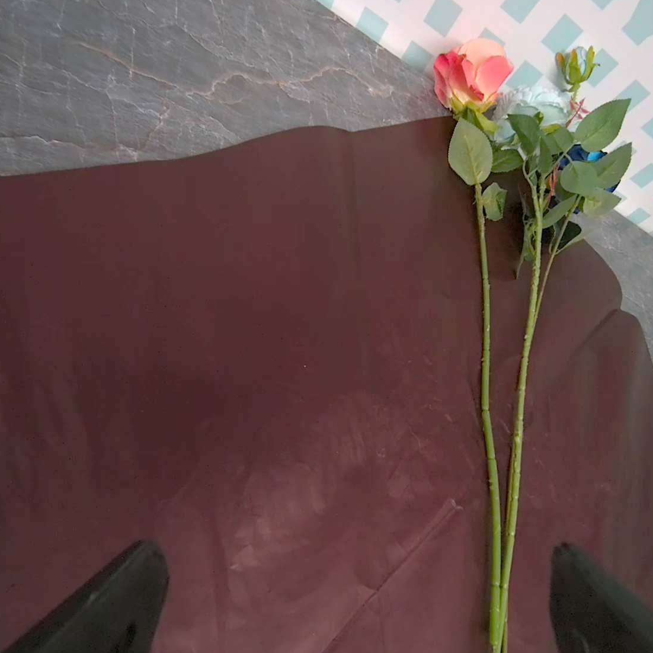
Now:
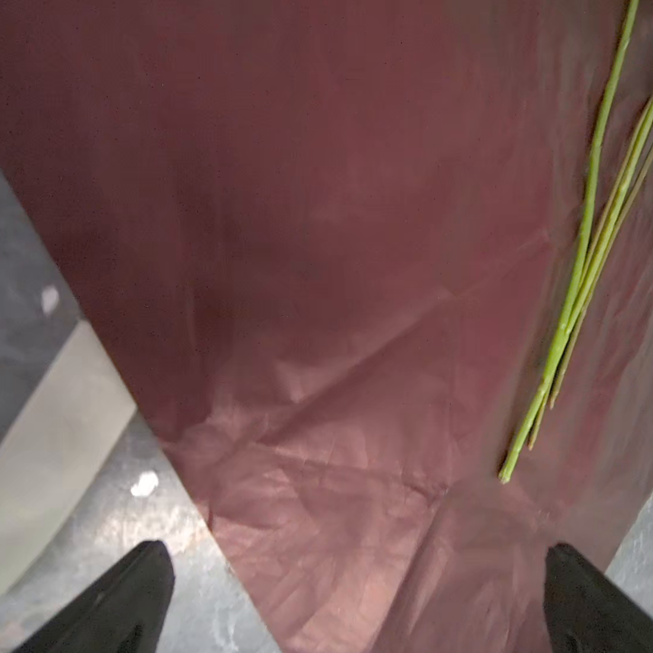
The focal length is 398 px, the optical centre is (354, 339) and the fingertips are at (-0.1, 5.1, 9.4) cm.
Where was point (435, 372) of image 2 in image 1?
out of view
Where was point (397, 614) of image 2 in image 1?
out of view
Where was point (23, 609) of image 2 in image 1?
out of view
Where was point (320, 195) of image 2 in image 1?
[234, 550]
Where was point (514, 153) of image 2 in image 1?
[407, 446]
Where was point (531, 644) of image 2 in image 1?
out of view
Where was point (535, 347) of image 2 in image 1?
[476, 612]
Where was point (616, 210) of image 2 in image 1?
[518, 457]
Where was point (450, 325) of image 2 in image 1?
[376, 622]
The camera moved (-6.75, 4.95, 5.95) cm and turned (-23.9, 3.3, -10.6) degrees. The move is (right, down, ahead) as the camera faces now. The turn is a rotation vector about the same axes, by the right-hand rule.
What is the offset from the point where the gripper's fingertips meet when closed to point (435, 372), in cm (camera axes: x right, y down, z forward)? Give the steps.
Match in image 1: out of view, so can't triangulate
Estimated depth ≈ 19.5 cm
Right of the camera = (x − centre x) × depth / focal length = (435 − 354) × 19.5 / 398 = 4.0 cm
Down from the camera = (y − centre y) × depth / focal length = (372 − 339) × 19.5 / 398 = 1.6 cm
Offset = (right, down, depth) − fingertips = (4.0, 1.6, 19.5) − (-0.1, 5.1, 9.4) = (4.1, -3.5, 10.1) cm
If I closed now, would that point be between the fingertips? no
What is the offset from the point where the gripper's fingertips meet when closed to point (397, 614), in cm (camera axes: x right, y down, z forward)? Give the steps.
Match in image 1: out of view, so can't triangulate
Estimated depth ≈ 19.6 cm
Right of the camera ≈ 2.1 cm
Down from the camera ≈ 12.7 cm
Offset = (right, down, depth) − fingertips = (2.1, 12.7, 19.6) − (-0.1, 5.1, 9.4) = (2.2, 7.6, 10.2) cm
If I closed now, would that point be between the fingertips? no
